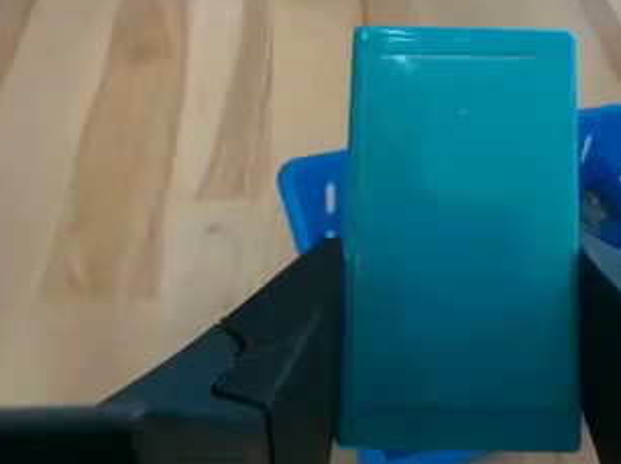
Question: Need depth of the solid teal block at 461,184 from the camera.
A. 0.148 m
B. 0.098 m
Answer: B

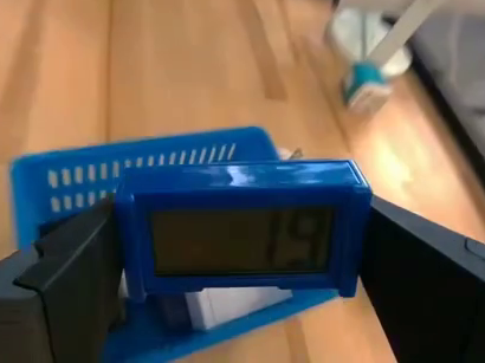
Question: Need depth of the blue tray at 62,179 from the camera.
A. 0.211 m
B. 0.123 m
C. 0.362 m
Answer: A

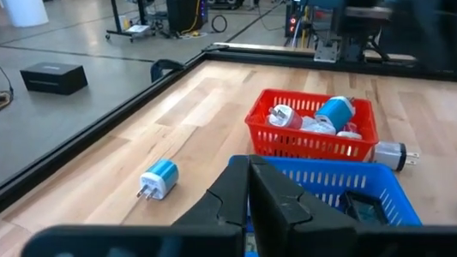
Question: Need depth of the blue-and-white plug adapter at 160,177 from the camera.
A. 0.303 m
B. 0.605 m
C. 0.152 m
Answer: A

